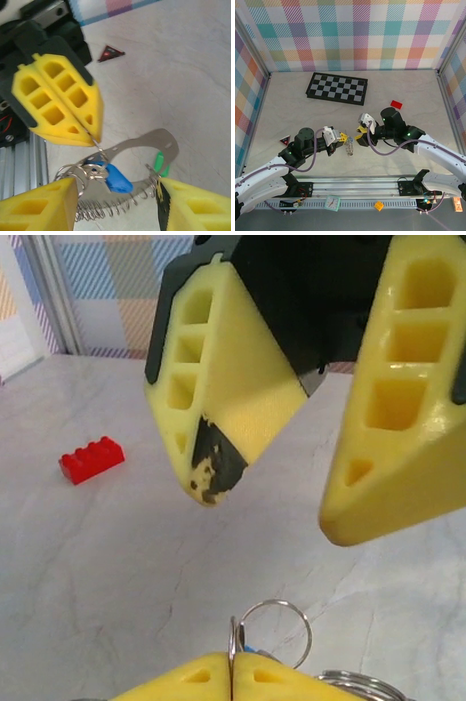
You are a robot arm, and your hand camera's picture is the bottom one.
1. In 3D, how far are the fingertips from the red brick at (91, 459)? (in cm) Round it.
43 cm from the fingertips.
